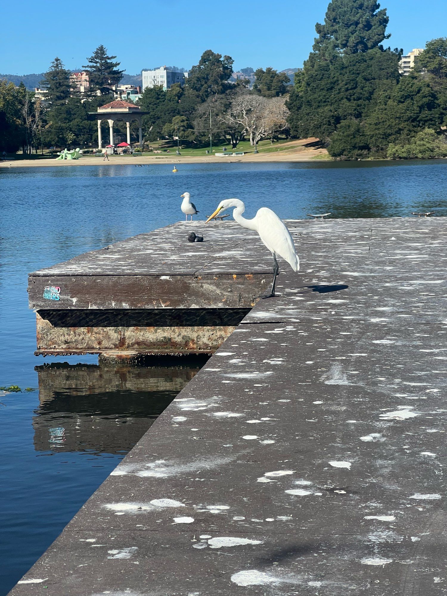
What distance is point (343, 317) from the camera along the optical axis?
720cm

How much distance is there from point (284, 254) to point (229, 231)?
7078 mm

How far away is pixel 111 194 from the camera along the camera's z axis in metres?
56.5

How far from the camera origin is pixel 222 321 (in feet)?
34.8

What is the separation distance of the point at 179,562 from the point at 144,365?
8191 millimetres

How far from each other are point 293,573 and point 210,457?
1.15m

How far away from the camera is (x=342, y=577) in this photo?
2832mm

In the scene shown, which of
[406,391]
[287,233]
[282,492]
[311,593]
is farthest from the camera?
[287,233]

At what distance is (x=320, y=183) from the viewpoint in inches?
2355

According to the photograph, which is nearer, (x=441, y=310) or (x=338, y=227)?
(x=441, y=310)

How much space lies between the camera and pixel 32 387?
10.6 m

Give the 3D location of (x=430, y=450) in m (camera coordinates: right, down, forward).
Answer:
(1.04, 0.77, 3.95)

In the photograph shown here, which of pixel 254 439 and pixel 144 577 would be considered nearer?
pixel 144 577

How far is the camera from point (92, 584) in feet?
9.20

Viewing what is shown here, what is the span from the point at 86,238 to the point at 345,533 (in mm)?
26906

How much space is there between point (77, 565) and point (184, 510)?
0.57 meters

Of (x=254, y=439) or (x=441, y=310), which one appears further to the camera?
(x=441, y=310)

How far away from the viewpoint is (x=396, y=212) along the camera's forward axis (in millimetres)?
35156

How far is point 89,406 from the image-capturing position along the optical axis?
9.80 metres

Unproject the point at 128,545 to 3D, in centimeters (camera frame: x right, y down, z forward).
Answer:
(-37, 97, 307)

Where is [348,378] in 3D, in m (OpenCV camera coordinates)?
(0.84, 0.54, 5.26)

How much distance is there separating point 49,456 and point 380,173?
64.8 meters

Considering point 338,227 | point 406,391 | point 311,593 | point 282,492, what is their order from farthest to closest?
point 338,227
point 406,391
point 282,492
point 311,593
